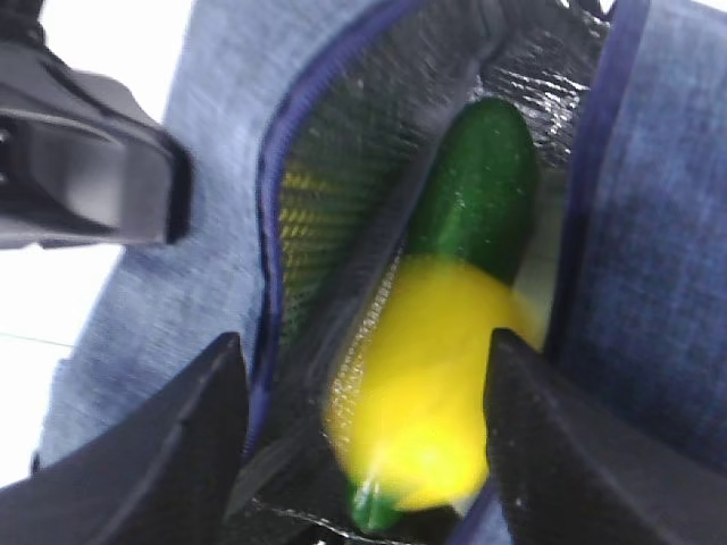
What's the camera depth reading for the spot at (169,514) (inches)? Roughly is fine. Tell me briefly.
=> The spot at (169,514) is at a depth of 3 inches.
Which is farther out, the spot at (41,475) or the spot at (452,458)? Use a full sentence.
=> Looking at the spot at (41,475) and the spot at (452,458), the one further back is the spot at (452,458).
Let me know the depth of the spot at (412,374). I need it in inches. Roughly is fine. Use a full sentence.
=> Looking through the camera, the spot at (412,374) is about 5 inches away.
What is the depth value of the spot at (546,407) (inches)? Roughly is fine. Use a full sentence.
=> From where the picture was taken, the spot at (546,407) is about 3 inches away.
